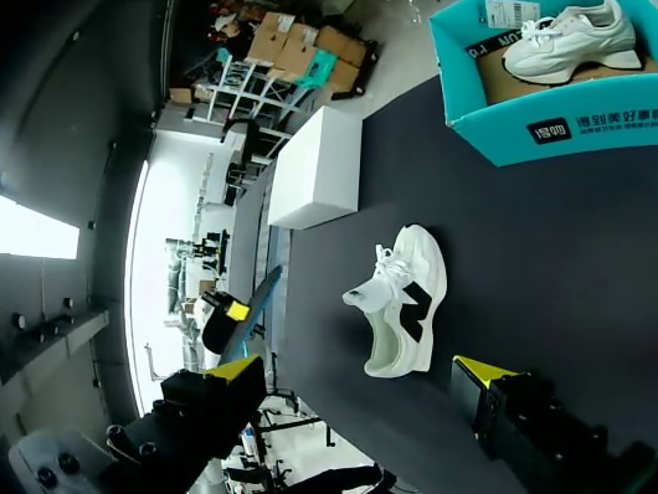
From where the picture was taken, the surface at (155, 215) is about 3.968 m away.
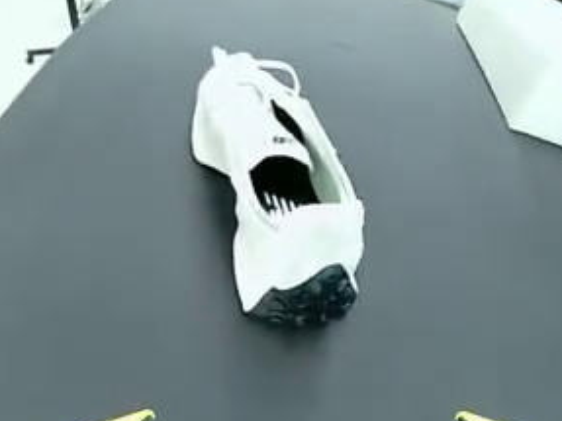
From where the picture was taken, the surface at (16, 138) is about 0.410 m away.
